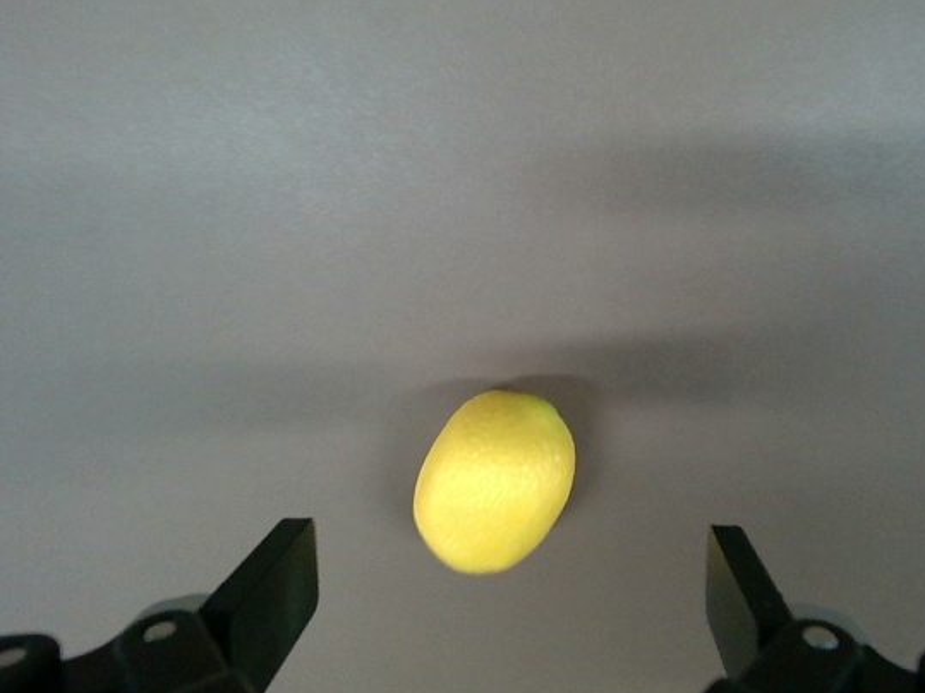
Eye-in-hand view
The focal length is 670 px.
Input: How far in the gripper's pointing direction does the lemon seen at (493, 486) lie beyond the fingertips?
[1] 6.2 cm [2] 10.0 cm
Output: [2]
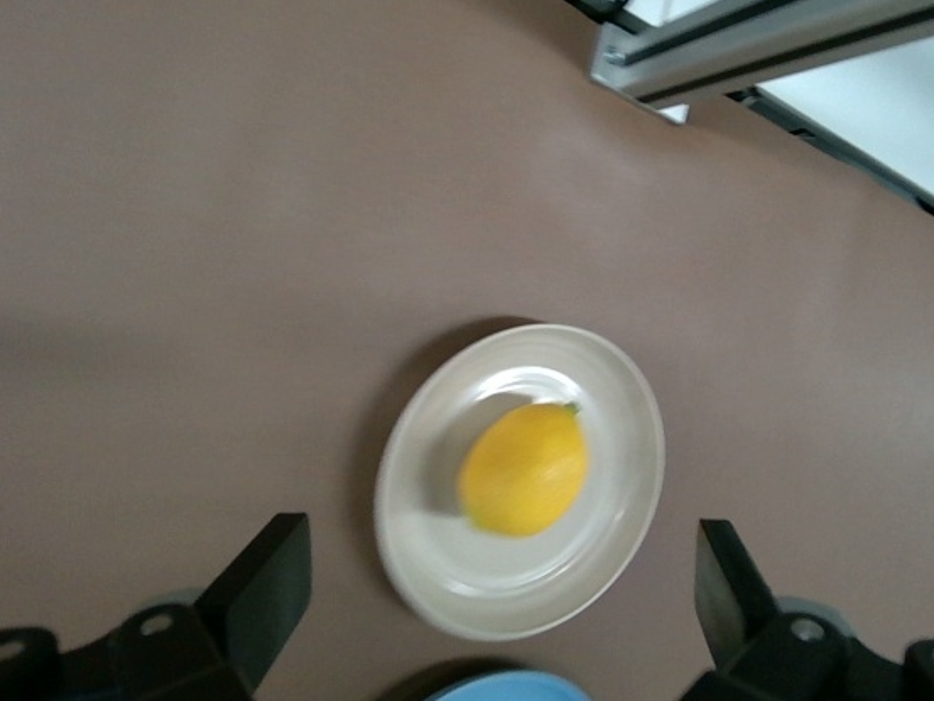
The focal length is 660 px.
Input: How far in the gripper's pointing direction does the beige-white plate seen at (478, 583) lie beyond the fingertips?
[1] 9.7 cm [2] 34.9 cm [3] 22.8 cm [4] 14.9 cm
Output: [3]
